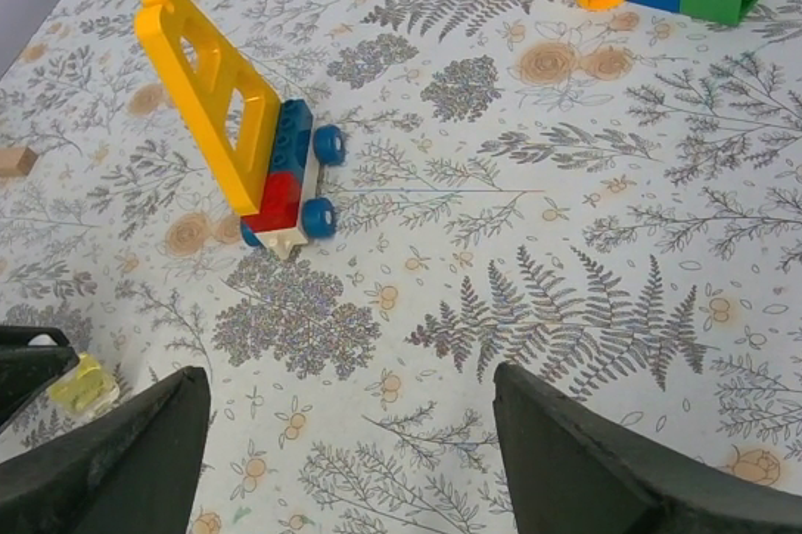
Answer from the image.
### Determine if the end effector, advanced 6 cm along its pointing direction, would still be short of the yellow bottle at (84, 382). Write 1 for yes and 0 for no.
1

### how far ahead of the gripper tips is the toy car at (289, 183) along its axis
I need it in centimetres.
23.9 cm along the approach axis.

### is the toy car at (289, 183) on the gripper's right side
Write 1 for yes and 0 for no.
0

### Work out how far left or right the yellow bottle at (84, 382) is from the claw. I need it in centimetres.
17.0 cm left or so.

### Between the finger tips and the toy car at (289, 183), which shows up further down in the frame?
In the frame, the finger tips appear further down.

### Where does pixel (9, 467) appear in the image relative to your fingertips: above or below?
In the image, pixel (9, 467) is below the fingertips.

